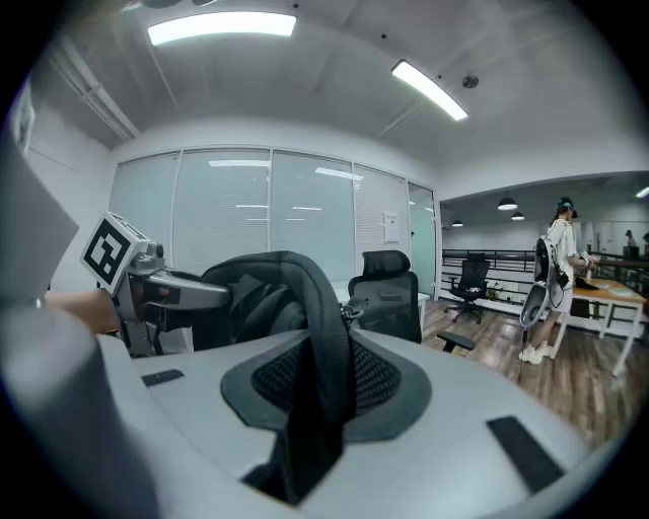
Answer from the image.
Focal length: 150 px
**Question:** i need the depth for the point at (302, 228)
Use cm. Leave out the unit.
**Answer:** 177.9

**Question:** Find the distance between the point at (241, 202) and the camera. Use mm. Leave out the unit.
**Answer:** 1515

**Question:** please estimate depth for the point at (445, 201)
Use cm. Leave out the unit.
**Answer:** 265.7

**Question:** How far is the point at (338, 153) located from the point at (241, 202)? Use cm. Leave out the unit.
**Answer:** 145.2

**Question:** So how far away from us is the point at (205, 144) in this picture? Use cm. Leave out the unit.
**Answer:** 129.1

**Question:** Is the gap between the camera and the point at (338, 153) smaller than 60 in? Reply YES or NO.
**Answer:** NO

